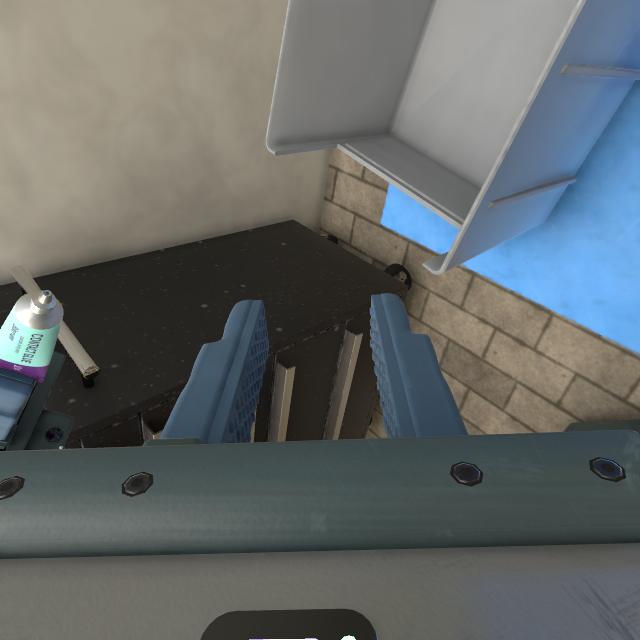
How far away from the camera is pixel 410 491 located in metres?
0.066

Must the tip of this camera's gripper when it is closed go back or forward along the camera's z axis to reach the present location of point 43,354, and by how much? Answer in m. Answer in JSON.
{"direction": "forward", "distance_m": 0.042}

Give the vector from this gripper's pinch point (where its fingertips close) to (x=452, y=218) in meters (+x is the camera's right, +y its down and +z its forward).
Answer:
(0.081, -0.062, 0.112)

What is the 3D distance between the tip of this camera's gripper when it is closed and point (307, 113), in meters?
0.191

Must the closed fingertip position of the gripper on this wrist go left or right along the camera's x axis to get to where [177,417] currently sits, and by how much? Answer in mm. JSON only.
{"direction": "left", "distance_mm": 32}

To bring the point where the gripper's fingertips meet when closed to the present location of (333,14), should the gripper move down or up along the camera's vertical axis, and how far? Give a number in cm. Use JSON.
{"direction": "up", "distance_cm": 17.8}

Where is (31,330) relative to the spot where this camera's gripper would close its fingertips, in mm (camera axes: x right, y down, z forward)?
(-115, 4, 18)

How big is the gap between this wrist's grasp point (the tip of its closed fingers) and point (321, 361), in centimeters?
89.3

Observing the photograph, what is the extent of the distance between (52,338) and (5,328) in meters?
0.018

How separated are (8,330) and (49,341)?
0.61 inches

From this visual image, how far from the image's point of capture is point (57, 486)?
2.80 inches

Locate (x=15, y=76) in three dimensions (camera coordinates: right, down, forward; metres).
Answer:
(-0.524, -0.419, 0.783)

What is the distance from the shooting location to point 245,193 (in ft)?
4.078

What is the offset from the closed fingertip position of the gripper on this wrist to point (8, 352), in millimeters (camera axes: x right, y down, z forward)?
(-140, 14, 42)

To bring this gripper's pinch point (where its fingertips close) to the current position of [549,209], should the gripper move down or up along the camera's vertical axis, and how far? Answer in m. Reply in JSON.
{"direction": "up", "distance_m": 0.071}

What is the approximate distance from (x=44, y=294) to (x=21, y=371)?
0.080 metres

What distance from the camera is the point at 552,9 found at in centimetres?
26.0

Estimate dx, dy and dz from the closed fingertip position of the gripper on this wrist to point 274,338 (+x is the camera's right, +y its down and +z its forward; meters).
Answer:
(-0.090, 0.036, 0.745)

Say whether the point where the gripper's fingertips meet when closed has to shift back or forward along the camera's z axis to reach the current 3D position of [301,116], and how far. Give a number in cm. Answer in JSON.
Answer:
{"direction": "forward", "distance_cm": 13.3}

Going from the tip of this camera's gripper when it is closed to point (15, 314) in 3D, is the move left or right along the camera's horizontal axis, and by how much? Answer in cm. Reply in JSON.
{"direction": "left", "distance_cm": 11.9}
